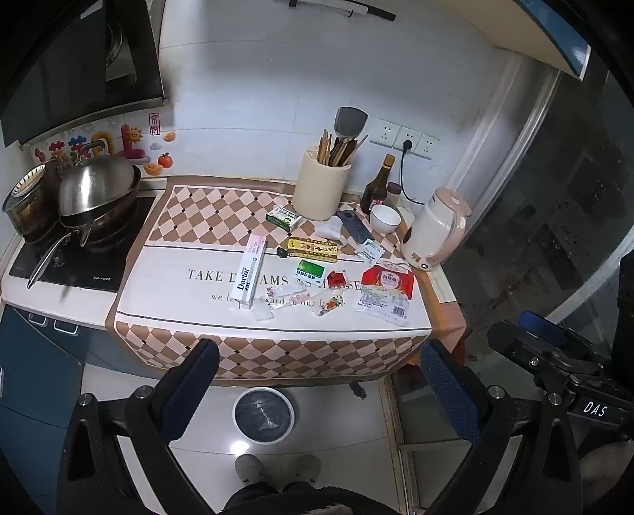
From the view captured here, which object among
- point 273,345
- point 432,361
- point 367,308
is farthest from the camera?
point 367,308

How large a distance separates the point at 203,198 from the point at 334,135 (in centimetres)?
48.7

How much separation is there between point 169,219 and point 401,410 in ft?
4.570

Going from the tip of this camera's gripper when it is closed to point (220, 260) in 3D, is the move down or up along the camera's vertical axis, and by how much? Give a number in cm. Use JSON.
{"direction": "up", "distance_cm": 5.6}

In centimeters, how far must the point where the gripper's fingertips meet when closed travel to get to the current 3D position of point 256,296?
45.8

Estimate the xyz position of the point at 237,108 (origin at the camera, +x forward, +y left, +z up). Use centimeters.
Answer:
(58.4, 24.4, 48.4)

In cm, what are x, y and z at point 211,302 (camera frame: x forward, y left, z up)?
(52.3, 25.1, -7.8)

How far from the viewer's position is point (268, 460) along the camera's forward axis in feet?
2.874

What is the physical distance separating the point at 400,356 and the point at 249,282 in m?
0.504

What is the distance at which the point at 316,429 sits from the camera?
1.031 meters

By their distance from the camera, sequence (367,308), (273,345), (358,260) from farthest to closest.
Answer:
(358,260)
(367,308)
(273,345)

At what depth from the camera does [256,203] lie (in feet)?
2.547

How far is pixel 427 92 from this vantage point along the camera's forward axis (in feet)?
1.872

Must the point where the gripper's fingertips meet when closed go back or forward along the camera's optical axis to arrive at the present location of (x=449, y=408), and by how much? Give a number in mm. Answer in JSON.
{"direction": "back", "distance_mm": 56}

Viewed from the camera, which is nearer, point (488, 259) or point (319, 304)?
point (319, 304)

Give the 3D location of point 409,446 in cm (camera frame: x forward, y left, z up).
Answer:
(92.0, -46.0, -89.5)

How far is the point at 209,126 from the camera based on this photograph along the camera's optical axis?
611 mm

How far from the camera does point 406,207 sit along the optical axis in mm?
963

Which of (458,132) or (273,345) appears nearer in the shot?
(273,345)

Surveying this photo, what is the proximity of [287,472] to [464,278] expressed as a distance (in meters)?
1.186

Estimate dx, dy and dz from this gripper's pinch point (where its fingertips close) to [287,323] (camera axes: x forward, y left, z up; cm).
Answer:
(40.7, 7.2, -8.8)

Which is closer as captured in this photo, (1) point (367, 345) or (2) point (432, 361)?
(2) point (432, 361)

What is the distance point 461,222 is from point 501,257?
290 millimetres

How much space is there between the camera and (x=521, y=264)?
1.943 feet

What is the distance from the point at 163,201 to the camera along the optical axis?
68.6 cm

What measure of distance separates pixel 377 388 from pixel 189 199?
131.0 cm

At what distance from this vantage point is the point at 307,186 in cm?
70.2
